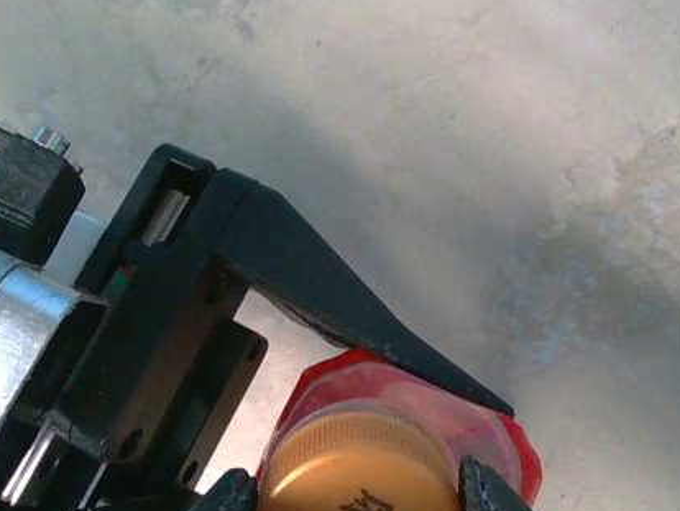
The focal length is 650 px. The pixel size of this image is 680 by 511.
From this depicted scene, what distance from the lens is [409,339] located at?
144 mm

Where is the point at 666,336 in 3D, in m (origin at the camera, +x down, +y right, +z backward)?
(0.038, 0.154, -0.299)

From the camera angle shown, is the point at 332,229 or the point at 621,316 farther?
the point at 332,229

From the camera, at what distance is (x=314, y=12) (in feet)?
1.31

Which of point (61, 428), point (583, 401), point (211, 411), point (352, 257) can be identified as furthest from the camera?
point (352, 257)

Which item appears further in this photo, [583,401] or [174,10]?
[174,10]

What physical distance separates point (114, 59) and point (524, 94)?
0.26 meters

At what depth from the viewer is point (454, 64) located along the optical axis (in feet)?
1.22

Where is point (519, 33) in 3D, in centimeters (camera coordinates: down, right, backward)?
(-12.6, 10.3, -37.0)

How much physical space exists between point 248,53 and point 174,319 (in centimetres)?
29.9

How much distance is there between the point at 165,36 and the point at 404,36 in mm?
153

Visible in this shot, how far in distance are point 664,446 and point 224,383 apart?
0.714 feet

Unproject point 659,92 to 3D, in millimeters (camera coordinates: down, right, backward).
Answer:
(-87, 171, -343)

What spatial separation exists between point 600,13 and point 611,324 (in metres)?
0.18

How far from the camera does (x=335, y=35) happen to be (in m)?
0.39

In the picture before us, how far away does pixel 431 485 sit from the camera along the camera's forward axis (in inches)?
3.40

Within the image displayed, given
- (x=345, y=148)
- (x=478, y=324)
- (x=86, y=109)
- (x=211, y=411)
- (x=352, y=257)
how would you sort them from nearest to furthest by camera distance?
(x=211, y=411) → (x=478, y=324) → (x=352, y=257) → (x=345, y=148) → (x=86, y=109)

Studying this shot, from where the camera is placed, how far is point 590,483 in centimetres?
28.2

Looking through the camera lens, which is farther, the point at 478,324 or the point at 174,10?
the point at 174,10

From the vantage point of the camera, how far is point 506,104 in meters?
0.36

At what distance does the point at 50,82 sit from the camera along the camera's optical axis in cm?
41.7

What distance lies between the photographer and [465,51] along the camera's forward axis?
0.37m

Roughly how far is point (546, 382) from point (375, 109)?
0.18 meters
